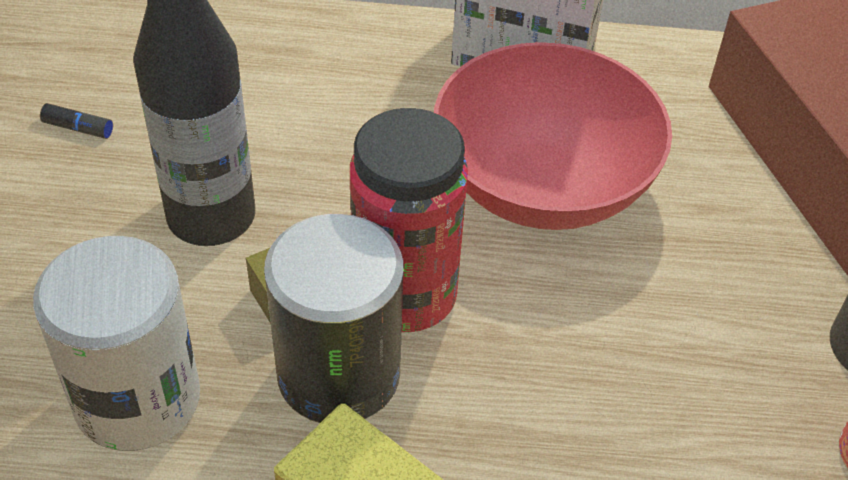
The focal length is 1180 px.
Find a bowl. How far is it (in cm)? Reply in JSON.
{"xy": [556, 133], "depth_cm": 84.1}
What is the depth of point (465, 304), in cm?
74.9
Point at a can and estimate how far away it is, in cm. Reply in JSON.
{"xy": [119, 341], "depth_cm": 59.3}
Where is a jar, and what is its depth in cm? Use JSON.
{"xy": [415, 203], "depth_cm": 64.1}
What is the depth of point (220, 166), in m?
0.722
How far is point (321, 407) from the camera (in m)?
0.671
